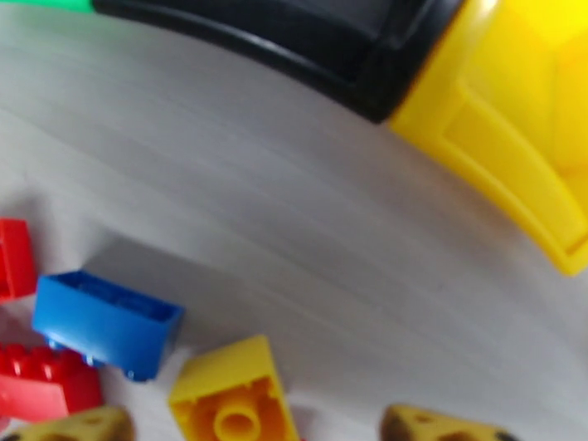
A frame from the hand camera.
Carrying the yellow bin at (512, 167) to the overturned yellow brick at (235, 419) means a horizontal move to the left in the frame.
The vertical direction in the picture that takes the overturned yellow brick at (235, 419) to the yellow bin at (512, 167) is up.
